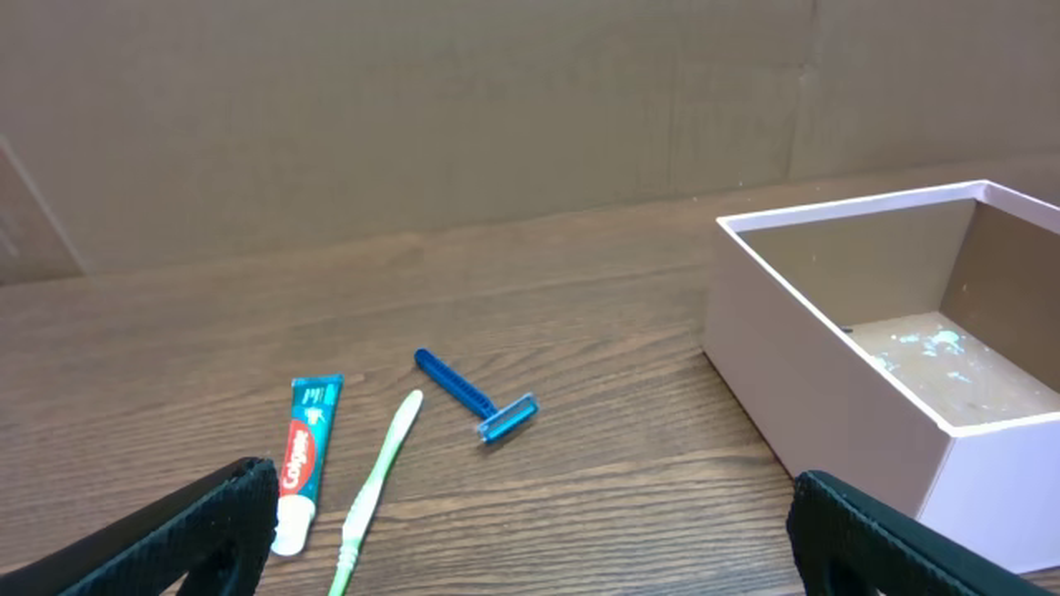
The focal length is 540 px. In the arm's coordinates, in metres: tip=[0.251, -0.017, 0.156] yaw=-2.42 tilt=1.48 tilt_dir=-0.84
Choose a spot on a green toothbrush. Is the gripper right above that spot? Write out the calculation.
Green toothbrush: pixel (355, 528)
Spot straight below the gripper: below the picture
Error right in the picture ≈ -0.105 m
Error up in the picture ≈ 0.112 m
Picture right, in the arm's axes = (cos(yaw), sin(yaw)) = (cos(-2.42), sin(-2.42)) = (-0.751, -0.661)
Picture up, in the arm's axes = (-sin(yaw), cos(yaw)) = (0.661, -0.751)
Move = error right × picture right + error up × picture up = -0.105 × (-0.751, -0.661) + 0.112 × (0.661, -0.751) = (0.153, -0.015) m
Target = tip + move = (0.251, -0.017) + (0.153, -0.015) = (0.404, -0.032) m
Distance to move = √(0.153² + (-0.015)²) = 0.154 m
Lined up (within 0.02 m)? 0.154 ≥ 0.02, so no
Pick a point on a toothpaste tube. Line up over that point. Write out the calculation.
Toothpaste tube: pixel (315, 389)
Spot straight below the gripper: below the picture
Error right in the picture ≈ -0.162 m
Error up in the picture ≈ 0.220 m
Picture right, in the arm's axes = (cos(yaw), sin(yaw)) = (cos(-2.42), sin(-2.42)) = (-0.751, -0.661)
Picture up, in the arm's axes = (-sin(yaw), cos(yaw)) = (0.661, -0.751)
Move = error right × picture right + error up × picture up = -0.162 × (-0.751, -0.661) + 0.220 × (0.661, -0.751) = (0.267, -0.058) m
Target = tip + move = (0.251, -0.017) + (0.267, -0.058) = (0.518, -0.075) m
Distance to move = √(0.267² + (-0.058)²) = 0.273 m
Already lined up (within 0.02 m)? 0.273 ≥ 0.02, so no
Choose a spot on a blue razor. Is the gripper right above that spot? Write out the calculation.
Blue razor: pixel (505, 419)
Spot straight below the gripper: below the picture
Error right in the picture ≈ -0.027 m
Error up in the picture ≈ 0.177 m
Picture right, in the arm's axes = (cos(yaw), sin(yaw)) = (cos(-2.42), sin(-2.42)) = (-0.751, -0.661)
Picture up, in the arm's axes = (-sin(yaw), cos(yaw)) = (0.661, -0.751)
Move = error right × picture right + error up × picture up = -0.027 × (-0.751, -0.661) + 0.177 × (0.661, -0.751) = (0.137, -0.115) m
Target = tip + move = (0.251, -0.017) + (0.137, -0.115) = (0.388, -0.132) m
Distance to move = √(0.137² + (-0.115)²) = 0.179 m
Lined up (within 0.02 m)? 0.179 ≥ 0.02, so no
